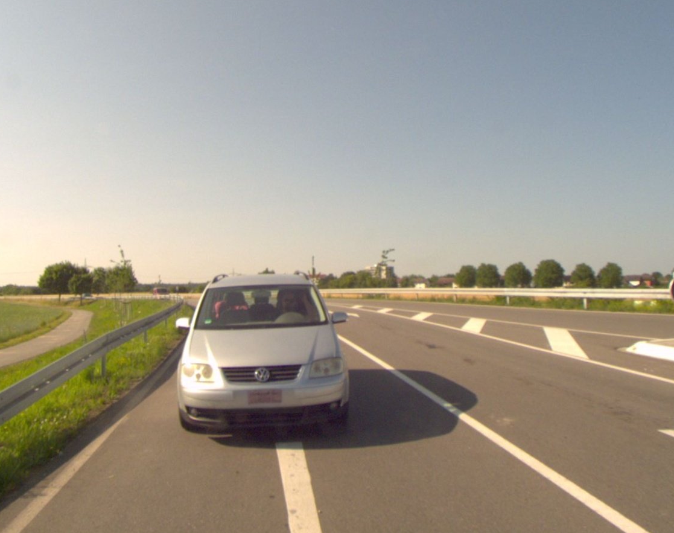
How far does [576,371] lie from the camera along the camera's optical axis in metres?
9.34

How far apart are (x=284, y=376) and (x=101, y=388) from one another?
435 cm

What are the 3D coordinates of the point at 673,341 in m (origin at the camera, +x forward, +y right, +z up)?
(12.65, 7.11, -1.63)

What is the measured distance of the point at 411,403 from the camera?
23.6 feet

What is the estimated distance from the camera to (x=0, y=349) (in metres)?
26.5

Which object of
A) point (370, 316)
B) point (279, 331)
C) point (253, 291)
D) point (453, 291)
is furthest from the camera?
point (453, 291)

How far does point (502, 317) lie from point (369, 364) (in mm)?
10643

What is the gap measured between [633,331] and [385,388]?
9137 millimetres

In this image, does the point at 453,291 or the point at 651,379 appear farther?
the point at 453,291

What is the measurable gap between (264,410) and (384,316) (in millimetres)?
16362

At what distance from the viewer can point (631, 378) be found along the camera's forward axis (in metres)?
8.73

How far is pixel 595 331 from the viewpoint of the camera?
48.8 ft

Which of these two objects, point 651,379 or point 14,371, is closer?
point 651,379

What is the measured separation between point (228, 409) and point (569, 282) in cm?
4374

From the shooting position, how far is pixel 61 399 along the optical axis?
6.58 m

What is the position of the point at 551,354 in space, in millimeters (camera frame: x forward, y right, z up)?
(11088, 4064, -1712)

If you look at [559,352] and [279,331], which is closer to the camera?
[279,331]

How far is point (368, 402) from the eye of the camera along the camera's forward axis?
732 centimetres

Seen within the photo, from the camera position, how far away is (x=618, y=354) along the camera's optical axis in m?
11.2

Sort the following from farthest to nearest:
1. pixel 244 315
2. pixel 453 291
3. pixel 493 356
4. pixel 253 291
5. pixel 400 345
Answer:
pixel 453 291
pixel 400 345
pixel 493 356
pixel 244 315
pixel 253 291

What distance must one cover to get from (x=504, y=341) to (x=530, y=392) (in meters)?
5.41

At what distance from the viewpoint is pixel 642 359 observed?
10.2 m

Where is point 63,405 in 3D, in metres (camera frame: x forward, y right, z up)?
(6.93, -3.70, -1.85)
